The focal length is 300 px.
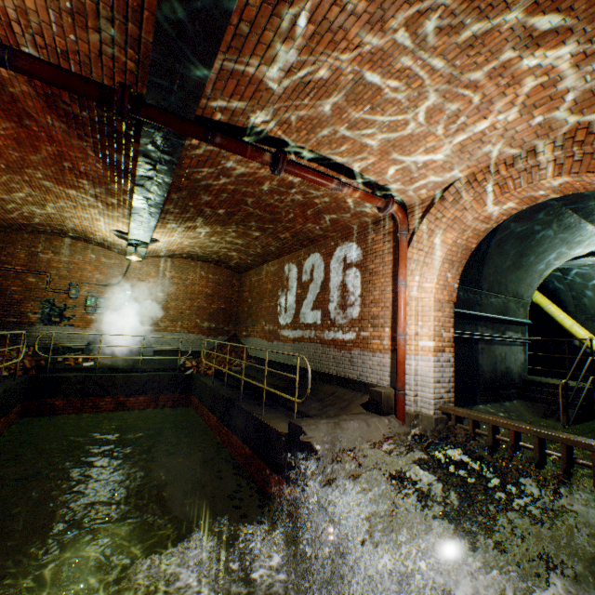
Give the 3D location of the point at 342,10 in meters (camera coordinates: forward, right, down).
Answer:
(2.76, 0.42, -2.66)

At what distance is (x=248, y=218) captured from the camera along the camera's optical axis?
27.0ft

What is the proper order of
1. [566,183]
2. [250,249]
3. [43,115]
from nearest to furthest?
[566,183] < [43,115] < [250,249]

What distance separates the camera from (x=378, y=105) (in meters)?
4.02

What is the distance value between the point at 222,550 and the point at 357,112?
360 inches

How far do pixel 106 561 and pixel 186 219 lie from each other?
32.1 feet

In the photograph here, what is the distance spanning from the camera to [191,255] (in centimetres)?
1270

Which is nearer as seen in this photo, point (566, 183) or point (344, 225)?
point (566, 183)

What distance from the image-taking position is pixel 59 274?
1109 centimetres

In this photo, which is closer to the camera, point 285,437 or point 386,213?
point 285,437

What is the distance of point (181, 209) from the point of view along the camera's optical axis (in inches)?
290

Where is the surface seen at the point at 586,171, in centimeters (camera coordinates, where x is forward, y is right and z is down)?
(382, 371, -162)

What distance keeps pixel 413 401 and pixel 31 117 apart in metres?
7.87

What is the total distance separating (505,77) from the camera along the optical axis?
136 inches

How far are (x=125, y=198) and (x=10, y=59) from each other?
3.93 metres

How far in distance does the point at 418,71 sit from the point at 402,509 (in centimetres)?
523

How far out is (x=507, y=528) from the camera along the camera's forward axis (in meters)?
3.15

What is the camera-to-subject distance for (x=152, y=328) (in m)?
12.6

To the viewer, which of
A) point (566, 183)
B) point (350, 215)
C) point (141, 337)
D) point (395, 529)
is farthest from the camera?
point (141, 337)

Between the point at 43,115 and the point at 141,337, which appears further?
the point at 141,337

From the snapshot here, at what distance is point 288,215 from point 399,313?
154 inches

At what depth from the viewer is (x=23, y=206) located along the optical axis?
27.5ft

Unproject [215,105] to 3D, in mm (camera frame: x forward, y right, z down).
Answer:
(3807, -1053, -2456)
